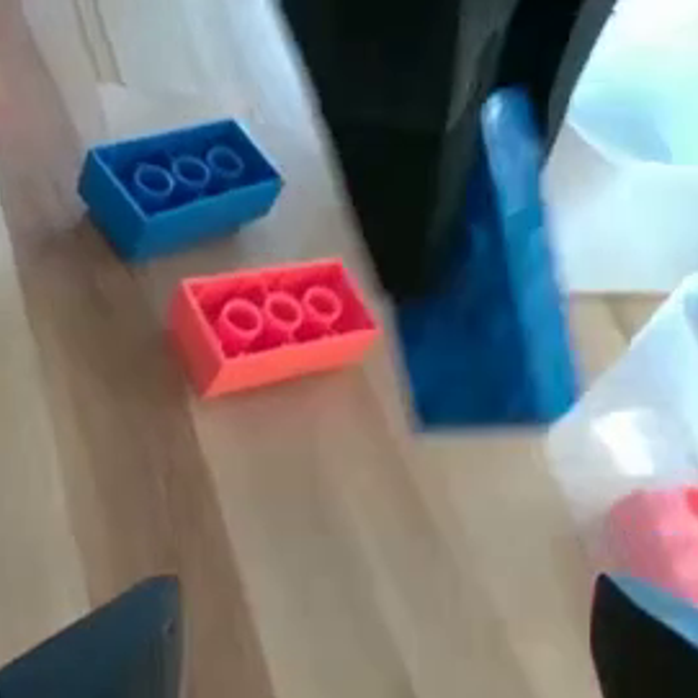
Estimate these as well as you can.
If the arm must grab whichever item is horizontally nearer the left edge of the image, which does it take, the blue block at <179, 184> or the red studded plastic brick at <670, 542>?
1: the blue block 2: the red studded plastic brick
-> 1: the blue block
To tow the orange block at <276, 323> over to the red studded plastic brick at <670, 542>, which way should the robot drag it, left or right?
1: left 2: right
-> 2: right
